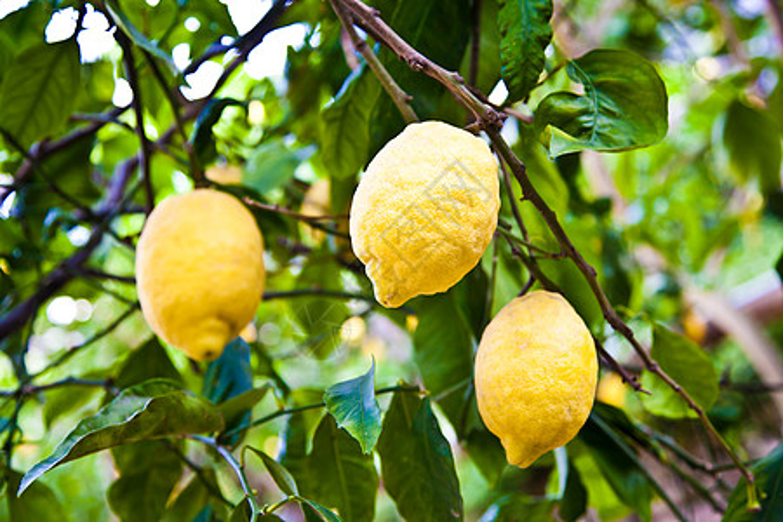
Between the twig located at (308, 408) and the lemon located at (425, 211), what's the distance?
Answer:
About 17.8 cm
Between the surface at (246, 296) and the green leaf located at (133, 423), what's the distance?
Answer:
About 9.1 cm
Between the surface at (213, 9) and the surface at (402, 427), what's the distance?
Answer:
About 28.0 cm
